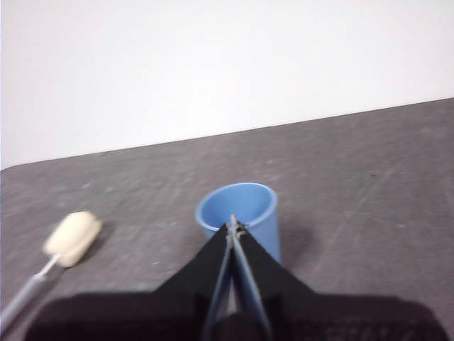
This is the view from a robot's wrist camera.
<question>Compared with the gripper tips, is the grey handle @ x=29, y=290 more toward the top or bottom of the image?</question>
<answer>bottom</answer>
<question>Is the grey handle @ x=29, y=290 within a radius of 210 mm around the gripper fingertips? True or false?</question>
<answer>false</answer>
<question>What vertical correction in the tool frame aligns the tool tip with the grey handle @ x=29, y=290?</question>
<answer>down: 224 mm</answer>
